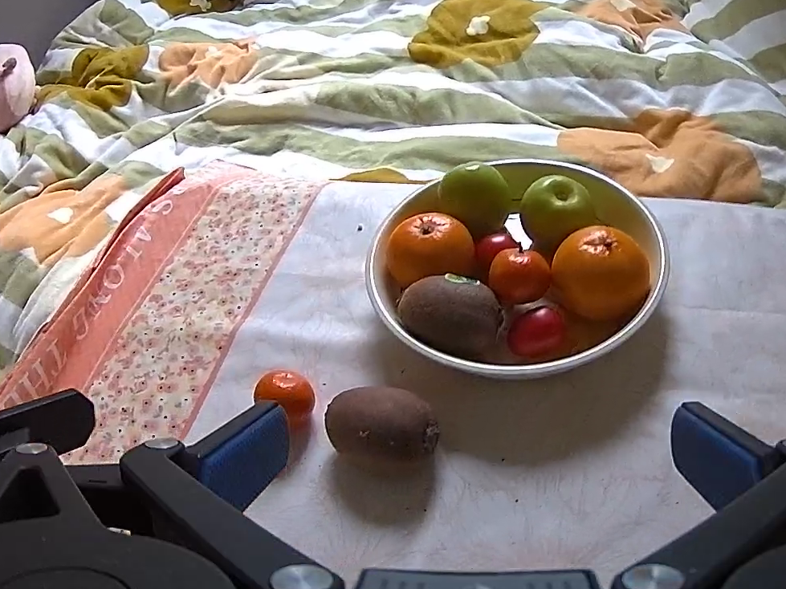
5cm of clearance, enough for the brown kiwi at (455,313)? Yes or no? no
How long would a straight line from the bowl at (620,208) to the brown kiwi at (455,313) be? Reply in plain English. The distance of the bowl at (620,208) from the brown kiwi at (455,313) is about 15.9cm.
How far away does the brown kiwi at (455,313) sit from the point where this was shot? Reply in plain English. The distance between the lens and the brown kiwi at (455,313) is 34.8cm.
